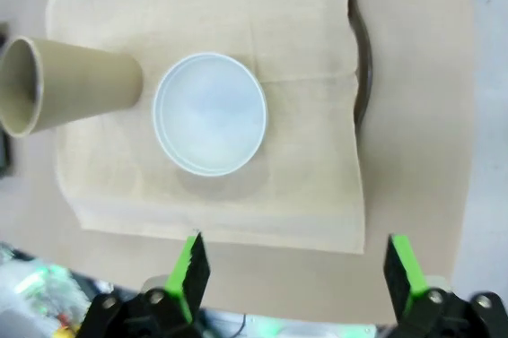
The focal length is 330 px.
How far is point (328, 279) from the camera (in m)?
0.36
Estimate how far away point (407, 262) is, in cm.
10.9
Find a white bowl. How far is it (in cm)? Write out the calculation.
Position in the image: (208, 113)
Edge pixels: (210, 53), (210, 176)
Apparent span = 176 - 53 = 123 px
Real span: about 11.4 cm
Depth = focal length * real span / apparent span = 330 * 11.4 / 123 = 30.6 cm
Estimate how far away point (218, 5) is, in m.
0.32
